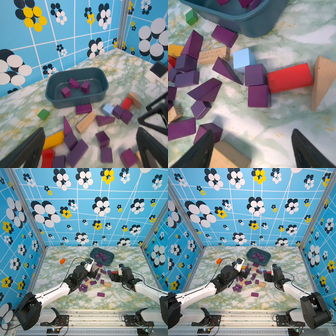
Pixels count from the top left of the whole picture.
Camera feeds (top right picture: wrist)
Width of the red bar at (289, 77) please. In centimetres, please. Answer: Around 3.1 centimetres.
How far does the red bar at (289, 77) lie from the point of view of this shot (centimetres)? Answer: Around 14.6 centimetres.
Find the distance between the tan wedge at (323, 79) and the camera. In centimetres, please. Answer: Around 11.8 centimetres.
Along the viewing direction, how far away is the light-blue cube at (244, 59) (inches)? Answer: Around 6.4 inches.
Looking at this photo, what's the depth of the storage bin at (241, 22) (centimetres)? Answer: Around 15.2 centimetres.
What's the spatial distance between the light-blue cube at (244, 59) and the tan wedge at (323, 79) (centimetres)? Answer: Around 11.2 centimetres.
